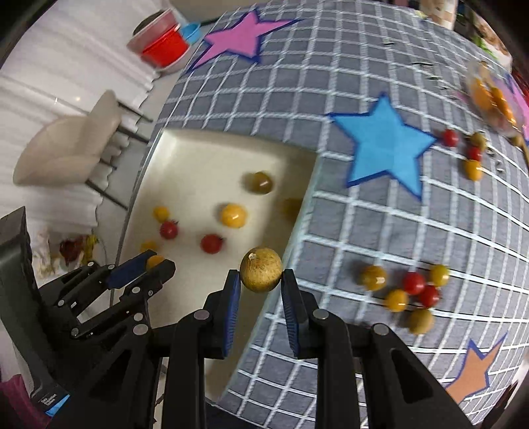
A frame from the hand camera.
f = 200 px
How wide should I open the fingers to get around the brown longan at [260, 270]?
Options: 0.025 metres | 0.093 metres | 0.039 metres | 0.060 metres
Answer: 0.025 metres
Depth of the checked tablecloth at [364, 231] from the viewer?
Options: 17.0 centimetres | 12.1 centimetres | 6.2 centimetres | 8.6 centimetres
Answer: 17.0 centimetres
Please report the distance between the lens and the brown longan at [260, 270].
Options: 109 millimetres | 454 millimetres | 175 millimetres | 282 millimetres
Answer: 109 millimetres
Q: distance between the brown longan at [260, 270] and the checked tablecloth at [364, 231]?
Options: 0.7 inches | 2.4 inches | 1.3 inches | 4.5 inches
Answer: 4.5 inches
